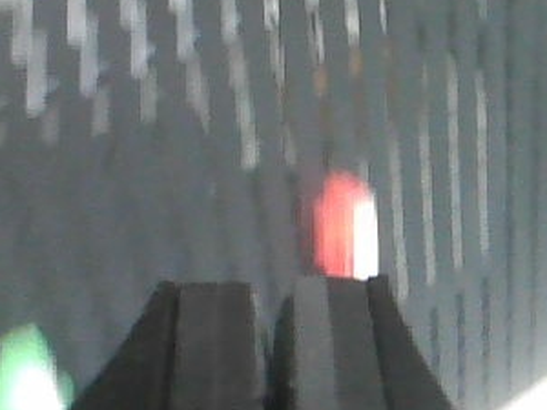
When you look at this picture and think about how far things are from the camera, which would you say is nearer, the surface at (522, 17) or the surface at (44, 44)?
surface at (44, 44)
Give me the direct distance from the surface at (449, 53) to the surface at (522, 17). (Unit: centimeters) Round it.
4
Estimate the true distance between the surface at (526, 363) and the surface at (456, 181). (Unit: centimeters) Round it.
14
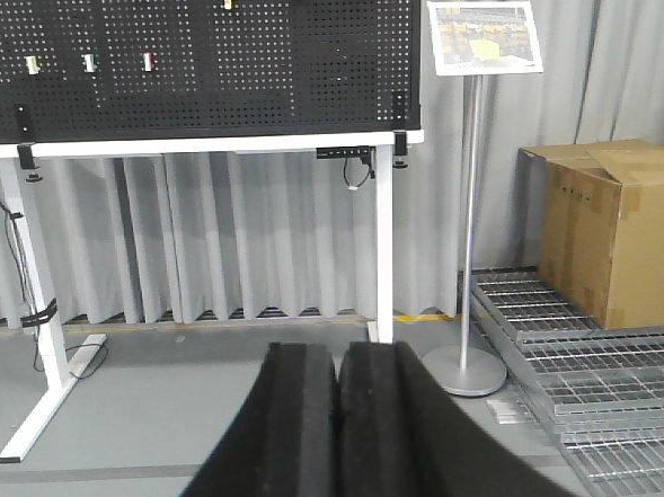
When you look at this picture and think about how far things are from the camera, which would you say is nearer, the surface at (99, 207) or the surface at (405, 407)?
surface at (405, 407)
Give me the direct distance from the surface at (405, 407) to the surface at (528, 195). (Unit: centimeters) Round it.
229
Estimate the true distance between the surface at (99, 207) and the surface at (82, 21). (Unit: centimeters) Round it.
99
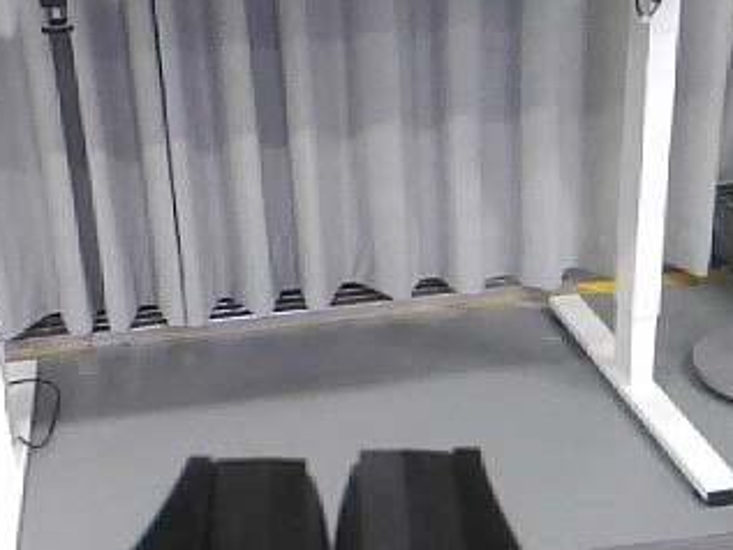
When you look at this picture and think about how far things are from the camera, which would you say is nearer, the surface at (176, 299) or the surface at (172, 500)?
surface at (172, 500)
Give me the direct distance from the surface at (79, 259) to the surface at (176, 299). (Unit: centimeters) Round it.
19
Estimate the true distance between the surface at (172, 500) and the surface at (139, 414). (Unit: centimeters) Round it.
187
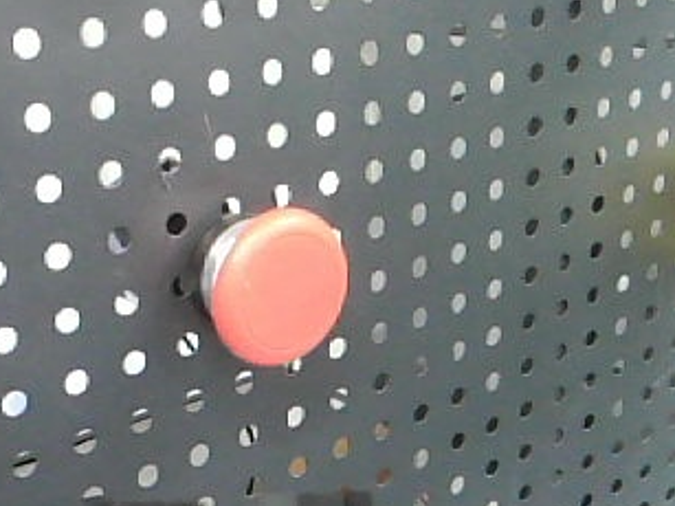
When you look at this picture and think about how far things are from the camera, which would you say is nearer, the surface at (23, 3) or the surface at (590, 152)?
surface at (23, 3)
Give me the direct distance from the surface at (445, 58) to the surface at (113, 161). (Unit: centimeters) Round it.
11
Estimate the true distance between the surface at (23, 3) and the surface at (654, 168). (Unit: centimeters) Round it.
24
